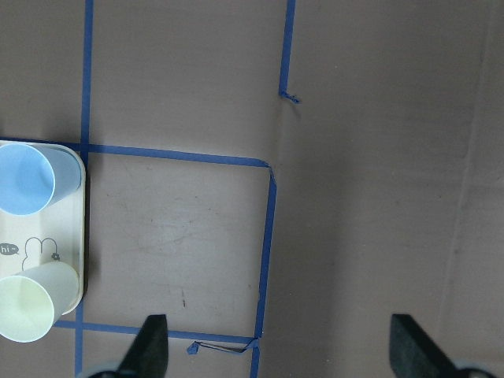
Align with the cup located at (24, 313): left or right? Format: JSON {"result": "left"}
